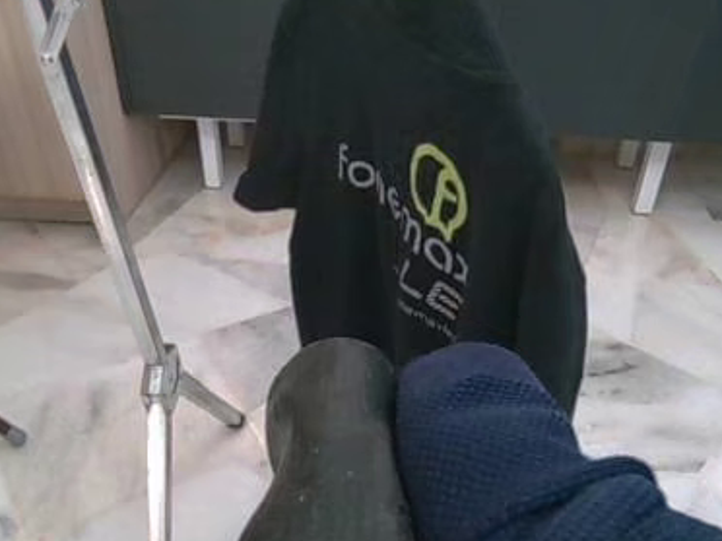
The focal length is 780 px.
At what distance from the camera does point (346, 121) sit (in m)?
0.61

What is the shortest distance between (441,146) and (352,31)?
118mm

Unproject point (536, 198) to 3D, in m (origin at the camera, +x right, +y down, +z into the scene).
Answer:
(0.097, -0.039, 0.444)

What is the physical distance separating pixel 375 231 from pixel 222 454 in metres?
0.59

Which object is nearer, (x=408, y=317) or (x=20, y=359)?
(x=408, y=317)

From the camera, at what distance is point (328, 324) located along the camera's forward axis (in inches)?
29.82

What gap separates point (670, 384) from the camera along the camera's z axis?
49.53 inches

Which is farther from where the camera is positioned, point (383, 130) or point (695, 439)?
point (695, 439)

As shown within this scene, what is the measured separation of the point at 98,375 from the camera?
125.0cm

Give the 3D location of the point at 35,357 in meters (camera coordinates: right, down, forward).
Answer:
(-0.546, 0.147, 1.279)

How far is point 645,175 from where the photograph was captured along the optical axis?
167.2 centimetres

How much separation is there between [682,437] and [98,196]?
0.92 metres

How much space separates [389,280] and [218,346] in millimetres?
749

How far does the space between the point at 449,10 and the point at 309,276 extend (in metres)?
0.34

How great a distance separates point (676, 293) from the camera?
1.47 m

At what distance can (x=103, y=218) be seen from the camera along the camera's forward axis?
25.94 inches

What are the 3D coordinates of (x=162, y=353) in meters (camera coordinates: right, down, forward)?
(-0.209, 0.088, 0.807)

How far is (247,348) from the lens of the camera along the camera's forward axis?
132.6 cm

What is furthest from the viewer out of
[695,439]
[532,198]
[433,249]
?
[695,439]

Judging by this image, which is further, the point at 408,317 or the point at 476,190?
the point at 408,317

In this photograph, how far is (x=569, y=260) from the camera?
0.44 m

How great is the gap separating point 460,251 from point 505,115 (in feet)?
0.35

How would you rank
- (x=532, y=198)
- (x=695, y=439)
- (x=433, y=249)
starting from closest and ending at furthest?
(x=532, y=198)
(x=433, y=249)
(x=695, y=439)
